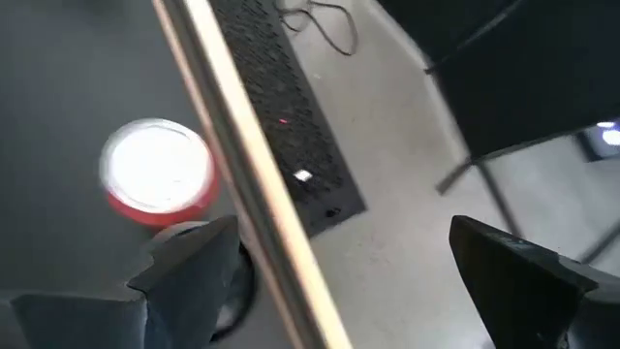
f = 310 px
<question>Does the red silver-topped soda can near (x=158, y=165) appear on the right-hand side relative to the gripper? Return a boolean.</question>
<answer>false</answer>
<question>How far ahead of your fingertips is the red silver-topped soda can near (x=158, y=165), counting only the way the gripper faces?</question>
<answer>Roughly 69mm.</answer>
